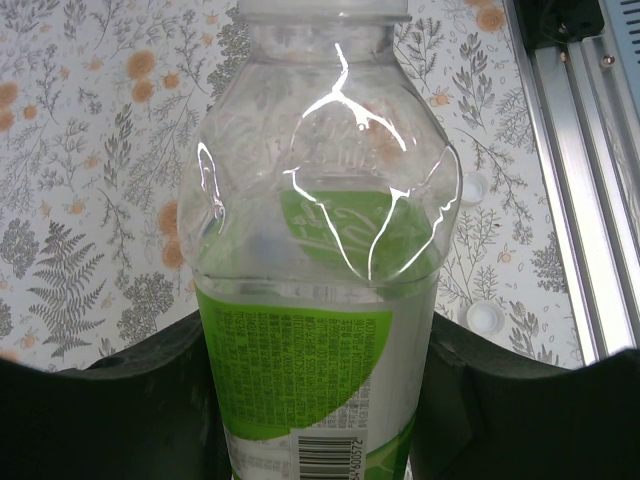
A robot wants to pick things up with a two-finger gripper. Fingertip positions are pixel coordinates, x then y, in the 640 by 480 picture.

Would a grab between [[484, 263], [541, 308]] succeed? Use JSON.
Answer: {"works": false, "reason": "misses"}

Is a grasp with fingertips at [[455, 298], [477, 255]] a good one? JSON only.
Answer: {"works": false, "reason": "misses"}

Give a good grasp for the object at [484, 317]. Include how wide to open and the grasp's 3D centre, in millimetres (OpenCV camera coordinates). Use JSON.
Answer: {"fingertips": [[472, 337], [498, 293]], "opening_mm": 45, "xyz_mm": [147, 65, 339]}

